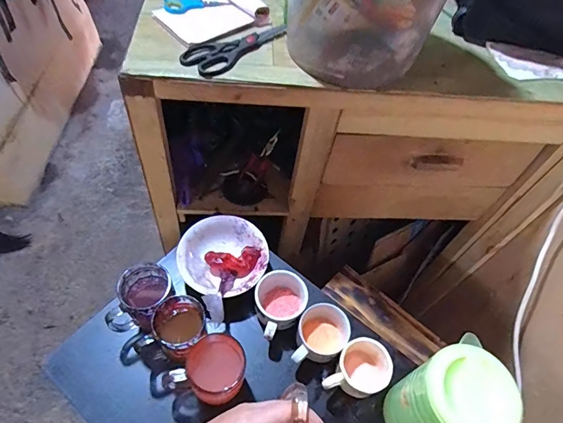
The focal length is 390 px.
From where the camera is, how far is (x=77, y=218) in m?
1.49

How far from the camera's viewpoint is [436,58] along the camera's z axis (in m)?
0.65

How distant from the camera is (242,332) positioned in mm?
665

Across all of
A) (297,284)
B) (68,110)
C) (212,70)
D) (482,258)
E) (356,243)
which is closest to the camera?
(212,70)

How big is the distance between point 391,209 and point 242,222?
36.2 centimetres

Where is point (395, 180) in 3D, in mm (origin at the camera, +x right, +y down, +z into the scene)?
(230, -62, 786)

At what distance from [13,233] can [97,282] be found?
0.38 m

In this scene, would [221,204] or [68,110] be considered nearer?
[221,204]

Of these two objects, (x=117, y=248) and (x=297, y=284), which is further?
(x=117, y=248)

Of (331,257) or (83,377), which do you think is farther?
(331,257)

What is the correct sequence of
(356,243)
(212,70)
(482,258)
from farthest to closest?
(356,243), (482,258), (212,70)

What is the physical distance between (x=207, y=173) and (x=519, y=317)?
0.70 meters

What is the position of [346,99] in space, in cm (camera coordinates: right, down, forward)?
(10.4, -17.7, 61.7)

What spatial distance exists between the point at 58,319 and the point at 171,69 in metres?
1.08

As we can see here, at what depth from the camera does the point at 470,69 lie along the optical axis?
654 mm

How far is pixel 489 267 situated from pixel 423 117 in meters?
0.49

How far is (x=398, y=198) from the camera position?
0.85 m

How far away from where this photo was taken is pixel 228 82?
23.01 inches

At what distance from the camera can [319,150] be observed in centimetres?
69.5

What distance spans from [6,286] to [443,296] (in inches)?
55.46

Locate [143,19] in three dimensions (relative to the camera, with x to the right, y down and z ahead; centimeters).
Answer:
(-23.1, -32.1, 65.1)

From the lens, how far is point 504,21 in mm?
666

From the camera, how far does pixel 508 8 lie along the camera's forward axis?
64.7 cm
